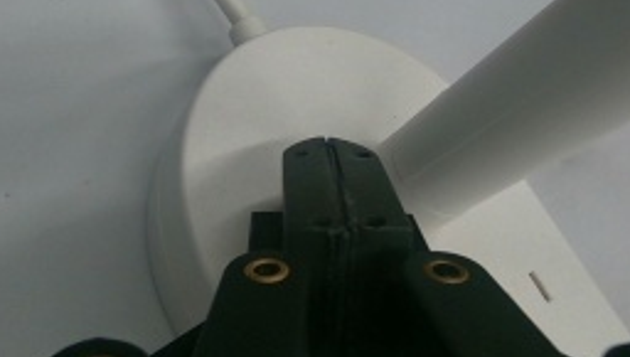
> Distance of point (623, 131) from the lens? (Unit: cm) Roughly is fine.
26 centimetres
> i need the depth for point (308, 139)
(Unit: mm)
121 millimetres
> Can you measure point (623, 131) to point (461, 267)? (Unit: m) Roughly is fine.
0.23 metres
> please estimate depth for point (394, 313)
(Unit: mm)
75 millimetres
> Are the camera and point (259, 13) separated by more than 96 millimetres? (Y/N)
Y
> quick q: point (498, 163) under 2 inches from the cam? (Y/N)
N
